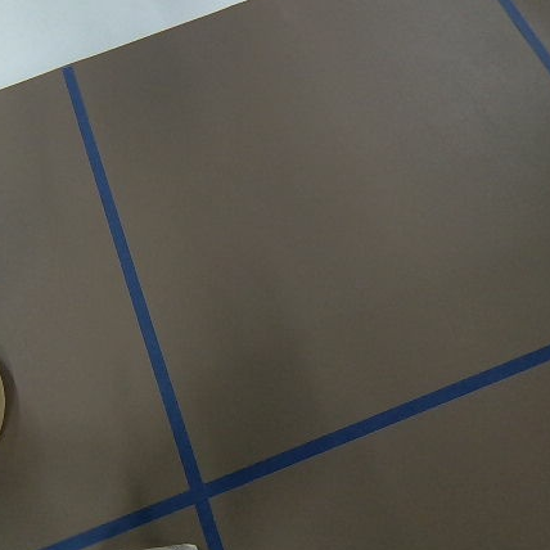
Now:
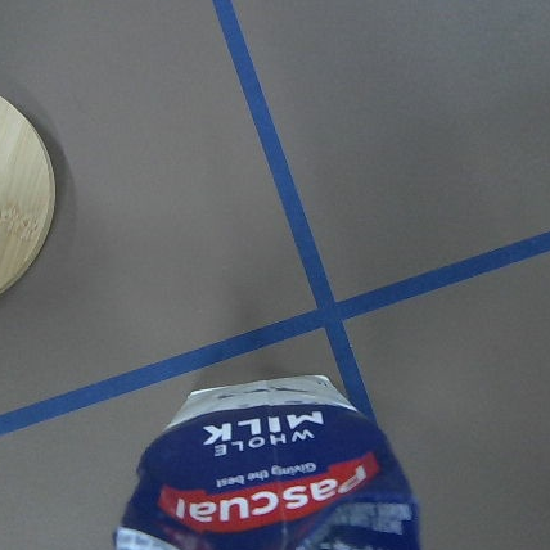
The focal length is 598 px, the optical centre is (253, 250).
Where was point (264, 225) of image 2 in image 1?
[151, 425]
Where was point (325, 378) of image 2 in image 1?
[194, 546]
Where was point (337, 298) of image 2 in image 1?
[204, 480]
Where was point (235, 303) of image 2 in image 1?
[129, 488]
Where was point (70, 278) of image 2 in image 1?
[11, 473]
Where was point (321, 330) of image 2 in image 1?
[192, 507]
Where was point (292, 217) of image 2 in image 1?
[172, 418]
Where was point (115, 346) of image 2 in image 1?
[40, 525]
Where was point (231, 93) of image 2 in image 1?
[131, 328]
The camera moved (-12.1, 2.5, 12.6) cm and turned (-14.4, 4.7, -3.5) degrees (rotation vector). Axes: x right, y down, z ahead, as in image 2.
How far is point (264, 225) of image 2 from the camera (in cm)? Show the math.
Match in image 1: (151, 425)
Lens distortion: small
Without the rotation = (151, 425) rotated by (14.4, -4.7, 3.5) degrees = (99, 264)
Shift in x = 99 - 264 = -165 px
Pixels from centre = 99 - 253 = -154 px
Depth = (focal length × move right - pixels from centre × move ahead) / shift = (598 × (-12.1) - (-154) × 12.6) / (-165) = (-7235.8 - (-1940.4)) / (-165) = -5295.4 / (-165) = 32.1 cm
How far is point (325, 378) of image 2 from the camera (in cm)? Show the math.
Match in image 1: (194, 546)
Lens distortion: small
Without the rotation = (194, 546) rotated by (14.4, -4.7, 3.5) degrees = (138, 374)
Shift in x = 138 - 325 = -187 px
Pixels from centre = 138 - 253 = -115 px
Depth = (focal length × move right - pixels from centre × move ahead) / shift = (598 × (-12.1) - (-115) × 12.6) / (-187) = (-7235.8 - (-1449)) / (-187) = -5786.8 / (-187) = 30.9 cm
